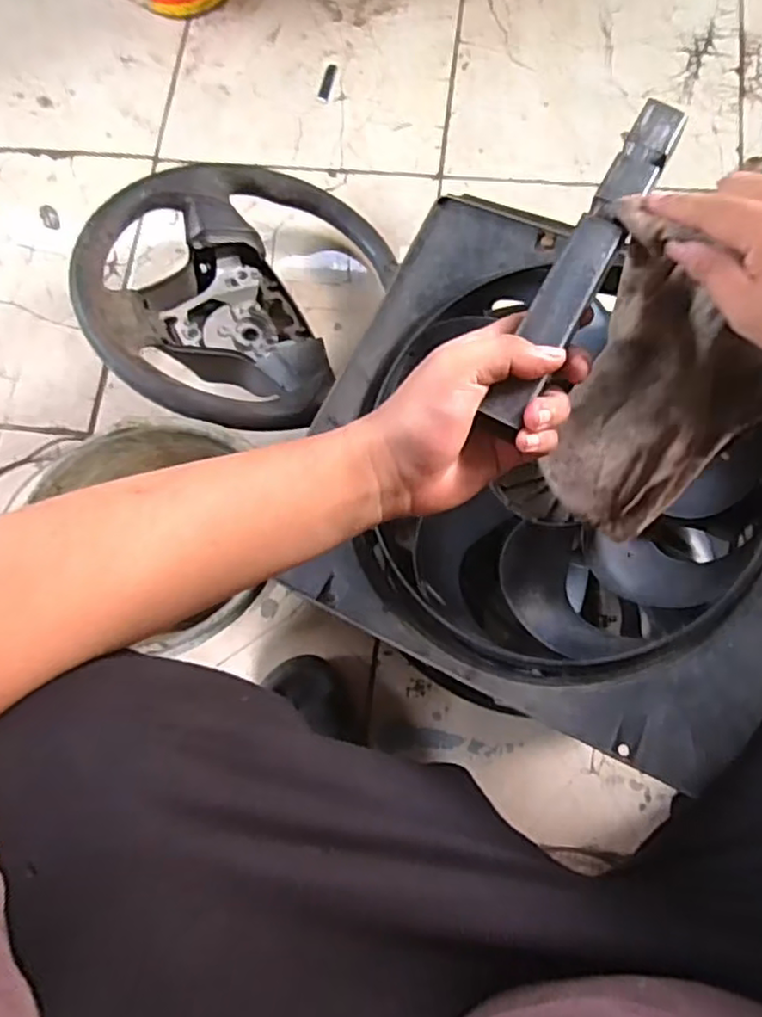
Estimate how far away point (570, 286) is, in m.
0.396
